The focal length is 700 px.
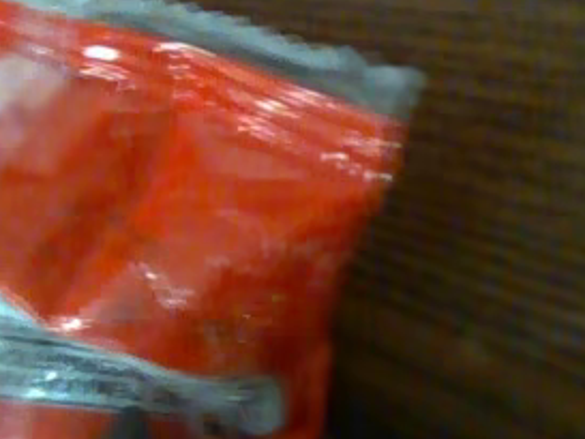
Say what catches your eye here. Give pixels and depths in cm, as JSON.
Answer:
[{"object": "red packet", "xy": [46, 253], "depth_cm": 9.0}]

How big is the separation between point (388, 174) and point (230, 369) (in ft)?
0.10

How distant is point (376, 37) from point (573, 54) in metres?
0.02

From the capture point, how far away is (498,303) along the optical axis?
82mm

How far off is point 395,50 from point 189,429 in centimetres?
5.2

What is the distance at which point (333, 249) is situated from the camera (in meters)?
0.09

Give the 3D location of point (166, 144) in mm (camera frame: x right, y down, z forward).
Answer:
(-17, -10, 89)

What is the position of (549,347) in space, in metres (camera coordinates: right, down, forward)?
(0.028, 0.014, 0.080)

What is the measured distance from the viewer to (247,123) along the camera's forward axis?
0.09m

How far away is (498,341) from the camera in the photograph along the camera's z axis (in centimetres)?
8.3

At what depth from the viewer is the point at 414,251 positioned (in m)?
0.09

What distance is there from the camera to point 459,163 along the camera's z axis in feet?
0.27

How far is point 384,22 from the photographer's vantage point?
83 millimetres

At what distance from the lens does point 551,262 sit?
0.254 ft
